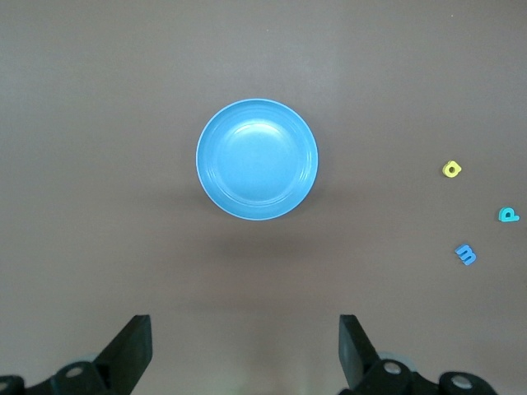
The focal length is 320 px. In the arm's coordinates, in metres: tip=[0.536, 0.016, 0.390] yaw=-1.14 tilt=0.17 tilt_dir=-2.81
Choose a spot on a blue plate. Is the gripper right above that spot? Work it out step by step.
Blue plate: pixel (257, 156)
Where the gripper would land: (263, 178)
Offset right in the image ≈ -0.010 m
Offset up in the image ≈ 0.035 m
Image right, in the arm's axes = (cos(yaw), sin(yaw)) = (cos(-1.14), sin(-1.14)) = (0.418, -0.909)
Image up, in the arm's axes = (-sin(yaw), cos(yaw)) = (0.909, 0.418)
Move = offset right · image right + offset up · image up = -0.010 · (0.418, -0.909) + 0.035 · (0.909, 0.418) = (0.028, 0.024) m
New position = tip + move = (0.536, 0.016) + (0.028, 0.024) = (0.564, 0.040) m
Distance to move = √(0.028² + 0.024²) = 0.037 m
Lined up (within 0.02 m)? 0.037 ≥ 0.02, so no
